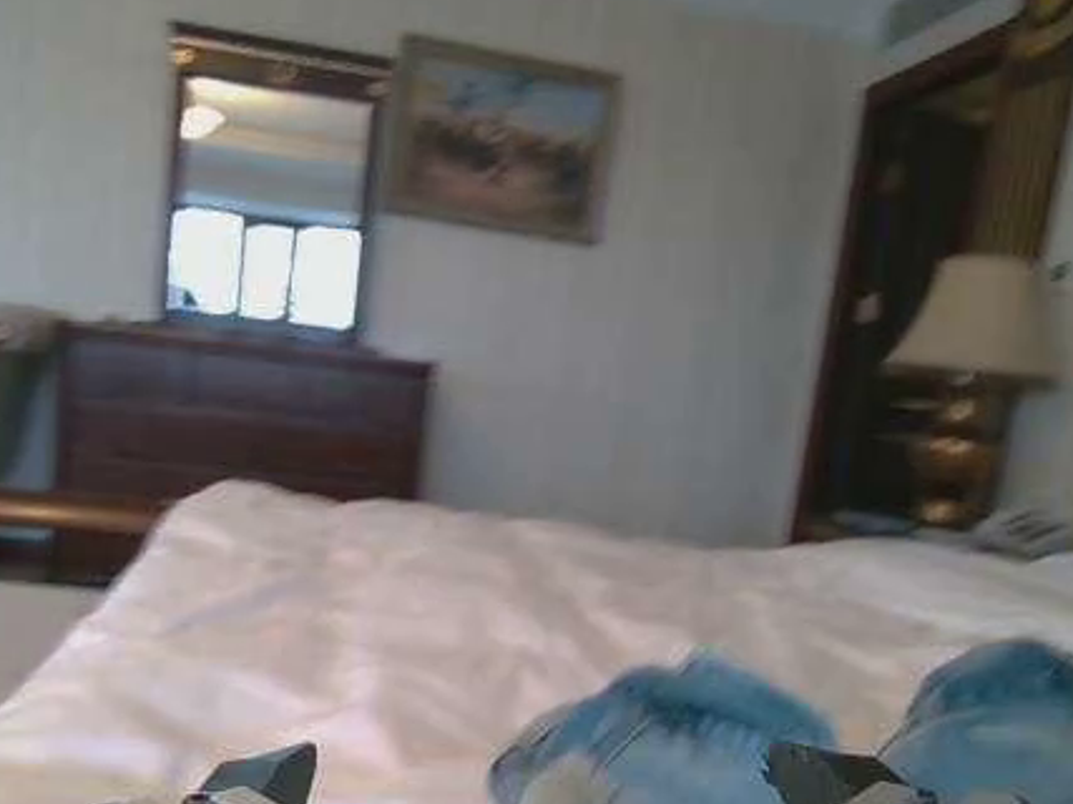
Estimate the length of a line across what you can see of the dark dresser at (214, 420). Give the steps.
Physical size ~ 110.6 cm
Edge pixels: (58, 401), (419, 445)
Size in the image = sqrt((419 - 58)**2 + (445 - 401)**2) = 364 px
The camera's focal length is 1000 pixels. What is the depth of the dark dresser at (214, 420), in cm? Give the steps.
Depth = focal length * physical size / size in the image = 1000 * 110.6 / 364 = 303.8 cm
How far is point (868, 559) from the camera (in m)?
1.651
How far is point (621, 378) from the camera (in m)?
3.783
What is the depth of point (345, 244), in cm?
348.3
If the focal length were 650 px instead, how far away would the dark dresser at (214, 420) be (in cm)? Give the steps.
Depth = focal length * physical size / size in the image = 650 * 110.6 / 364 = 197.5 cm
